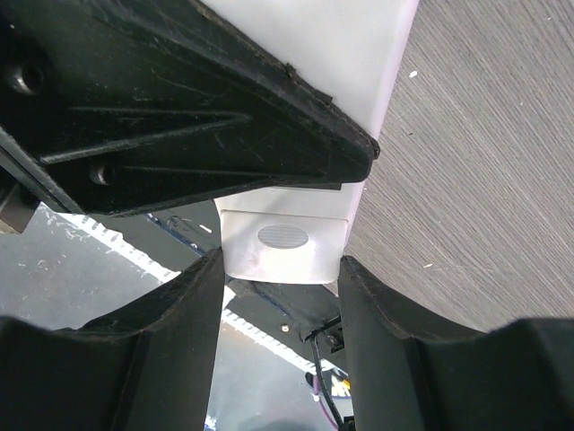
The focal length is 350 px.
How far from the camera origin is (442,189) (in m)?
0.294

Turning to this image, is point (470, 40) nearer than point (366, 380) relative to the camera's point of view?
No

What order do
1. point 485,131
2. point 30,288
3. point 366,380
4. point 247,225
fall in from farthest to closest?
point 30,288
point 485,131
point 247,225
point 366,380

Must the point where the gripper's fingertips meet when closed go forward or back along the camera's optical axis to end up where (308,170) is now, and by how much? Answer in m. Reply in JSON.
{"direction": "back", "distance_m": 0.052}

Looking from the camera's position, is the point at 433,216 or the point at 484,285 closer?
the point at 433,216

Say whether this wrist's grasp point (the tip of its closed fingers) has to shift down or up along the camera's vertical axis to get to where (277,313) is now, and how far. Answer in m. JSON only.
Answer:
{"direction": "down", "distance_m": 0.095}

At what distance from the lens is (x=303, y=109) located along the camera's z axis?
0.085 m

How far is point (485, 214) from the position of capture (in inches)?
11.98

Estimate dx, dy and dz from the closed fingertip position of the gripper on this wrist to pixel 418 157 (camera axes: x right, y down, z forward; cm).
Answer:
(10.6, -6.4, 13.0)

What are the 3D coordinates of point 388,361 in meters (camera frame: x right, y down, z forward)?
(0.020, 0.029, 0.069)

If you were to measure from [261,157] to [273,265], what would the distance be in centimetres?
6.2

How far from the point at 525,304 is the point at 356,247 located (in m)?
0.195

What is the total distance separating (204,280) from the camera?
0.346 ft

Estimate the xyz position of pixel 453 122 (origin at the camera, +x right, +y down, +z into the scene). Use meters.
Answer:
(0.123, -0.069, 0.260)

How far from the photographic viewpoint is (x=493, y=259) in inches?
13.14

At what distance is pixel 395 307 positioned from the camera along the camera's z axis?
86 mm

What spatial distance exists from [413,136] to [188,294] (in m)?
0.229

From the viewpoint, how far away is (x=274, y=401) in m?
0.525

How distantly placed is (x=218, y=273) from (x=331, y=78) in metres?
0.074

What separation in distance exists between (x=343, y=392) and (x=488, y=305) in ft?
0.774

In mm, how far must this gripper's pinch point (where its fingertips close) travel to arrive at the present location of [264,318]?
281

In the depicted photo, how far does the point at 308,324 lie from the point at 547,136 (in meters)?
0.296

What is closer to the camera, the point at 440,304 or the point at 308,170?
the point at 308,170

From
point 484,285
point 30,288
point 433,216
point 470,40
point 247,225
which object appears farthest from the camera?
point 30,288

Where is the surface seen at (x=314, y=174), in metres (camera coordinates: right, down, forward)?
(0.007, -0.011, 0.099)

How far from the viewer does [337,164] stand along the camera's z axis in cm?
9.7

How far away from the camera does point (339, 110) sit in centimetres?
9.8
